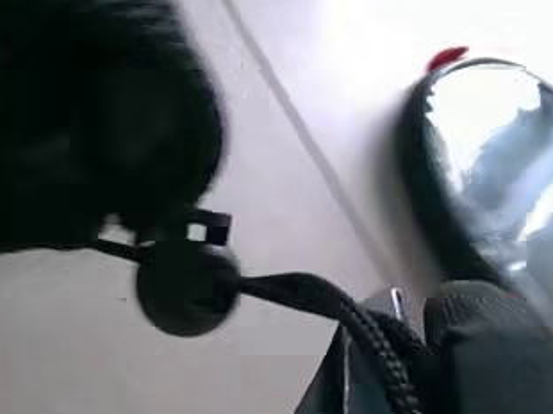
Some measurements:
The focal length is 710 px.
Which one is deeper in the image, point (x=550, y=131) or point (x=427, y=79)? Answer: point (x=550, y=131)
I'd like to know which is nearer the camera: point (x=455, y=227) or the small round toggle seen at (x=186, y=288). Answer: small round toggle seen at (x=186, y=288)
What distance is point (x=543, y=339) from the camera at in meters? Leave out the unit. Answer: 0.068
I'm trying to figure out if point (x=495, y=361) or point (x=411, y=102) is closer to the camera. Which? Answer: point (x=495, y=361)
